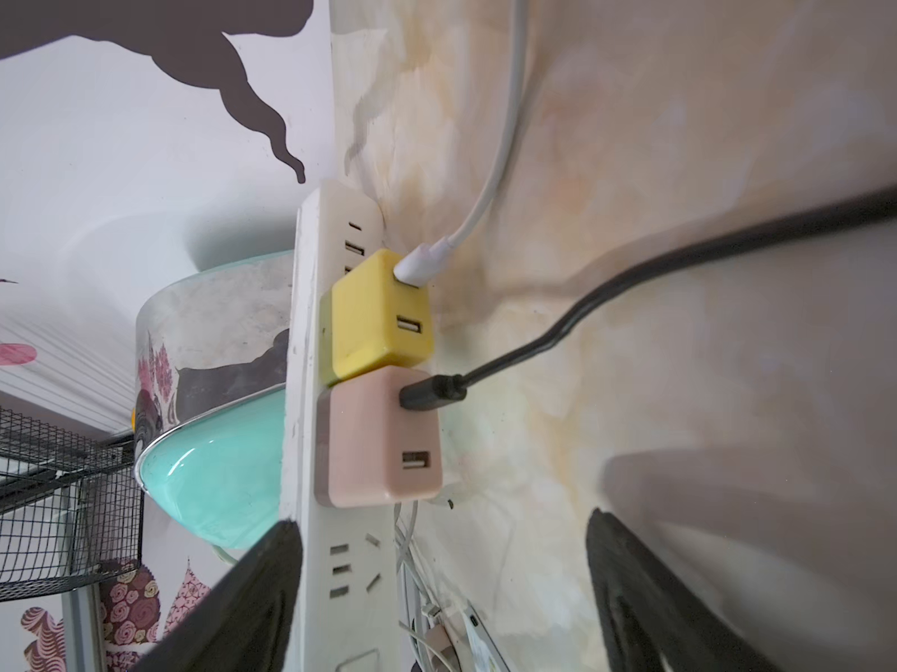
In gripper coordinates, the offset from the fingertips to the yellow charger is 2.4 cm to the left, 3.5 cm up and 5.0 cm forward.
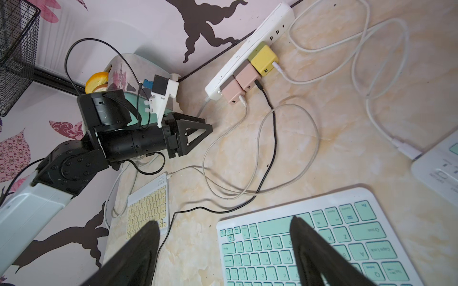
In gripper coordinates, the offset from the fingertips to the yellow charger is 7.7 cm to the right, 8.1 cm up and 29.1 cm forward.
